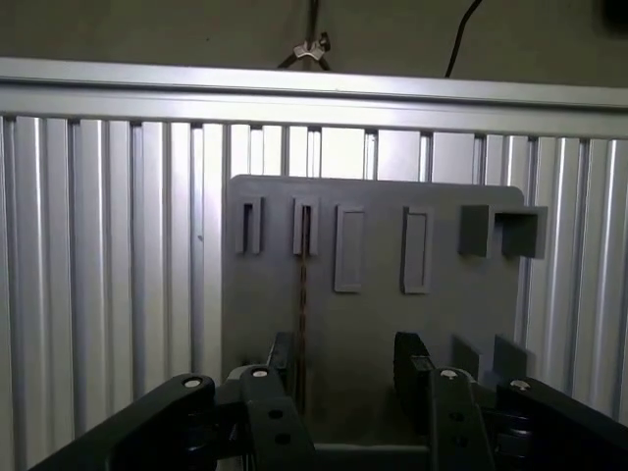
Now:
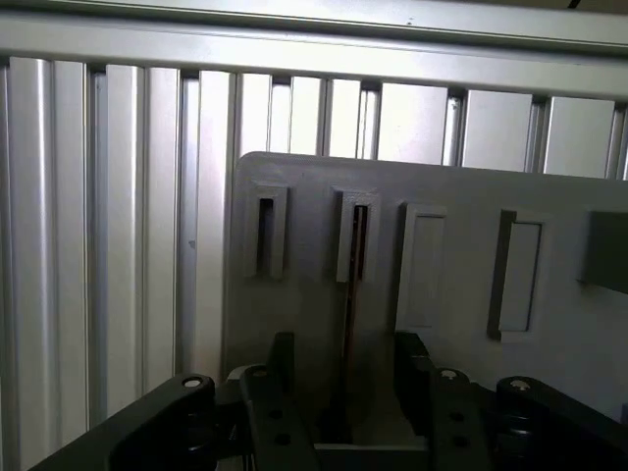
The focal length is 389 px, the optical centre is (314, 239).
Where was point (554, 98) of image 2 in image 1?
[435, 133]
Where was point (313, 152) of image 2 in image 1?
[279, 174]
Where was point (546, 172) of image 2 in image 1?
[432, 180]
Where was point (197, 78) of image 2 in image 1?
[201, 128]
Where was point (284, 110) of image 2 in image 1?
[258, 147]
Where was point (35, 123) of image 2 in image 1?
[96, 160]
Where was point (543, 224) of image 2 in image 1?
[427, 214]
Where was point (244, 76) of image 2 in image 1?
[232, 126]
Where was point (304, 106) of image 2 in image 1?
[271, 144]
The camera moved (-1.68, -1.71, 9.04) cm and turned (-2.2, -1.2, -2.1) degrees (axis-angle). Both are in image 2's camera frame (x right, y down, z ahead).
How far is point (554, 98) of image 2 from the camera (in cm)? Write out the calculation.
Same point in image 1: (435, 133)
Lens distortion: small
With the camera's turn undone = (435, 133) rotated by (2.2, 1.2, 2.1) degrees = (450, 121)
Shift in x = 450 - 554 = -104 px
Pixels from centre = 450 - 314 = 136 px
Depth = (focal length * move right - pixels from centre * move ahead) / shift = (389 * (-1.68) - 136 * 9.04) / (-104) = (-653.52 - 1229.44) / (-104) = -1882.96 / (-104) = 18.1 cm
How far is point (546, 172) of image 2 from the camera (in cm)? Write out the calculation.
Same point in image 1: (432, 180)
Lens distortion: small
With the camera's turn undone = (432, 180) rotated by (2.2, 1.2, 2.1) degrees = (444, 169)
Shift in x = 444 - 546 = -102 px
Pixels from centre = 444 - 314 = 130 px
Depth = (focal length * move right - pixels from centre * move ahead) / shift = (389 * (-1.68) - 130 * 9.04) / (-102) = (-653.52 - 1175.2) / (-102) = -1828.72 / (-102) = 17.9 cm
